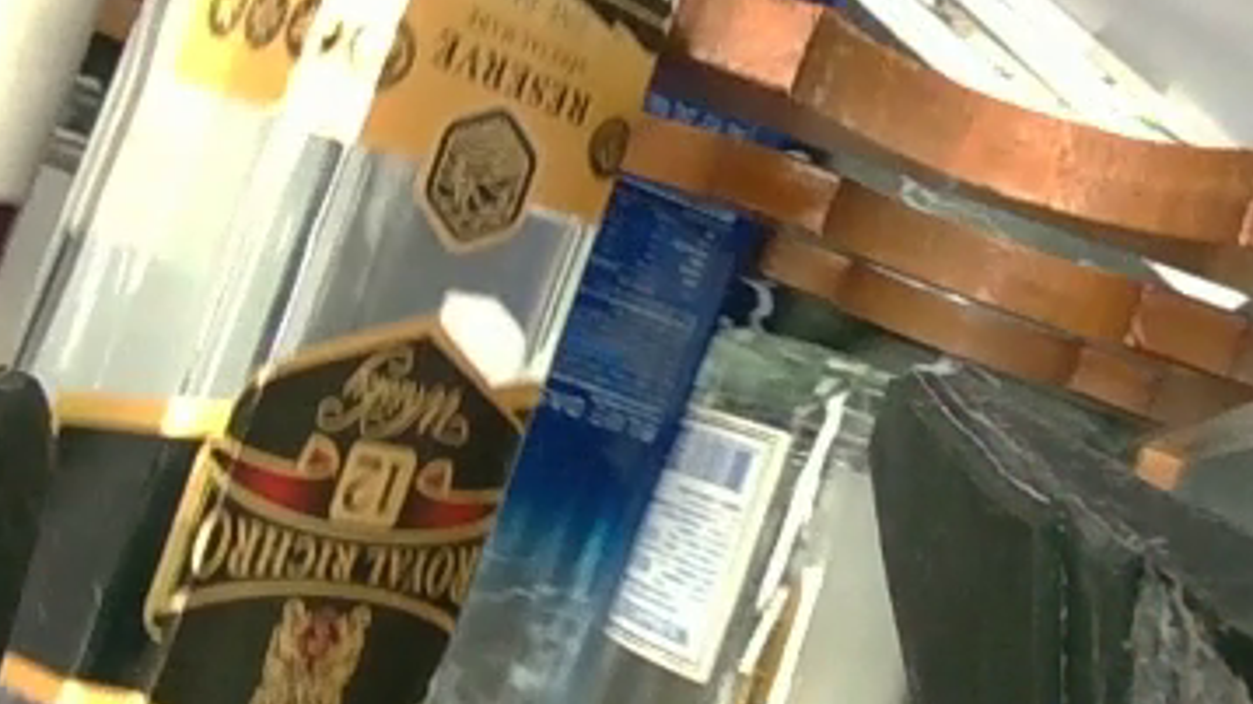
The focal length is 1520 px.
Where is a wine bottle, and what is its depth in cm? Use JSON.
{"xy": [358, 141], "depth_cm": 20.0}
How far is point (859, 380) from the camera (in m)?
0.401
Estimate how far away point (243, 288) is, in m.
0.201
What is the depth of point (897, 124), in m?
0.250
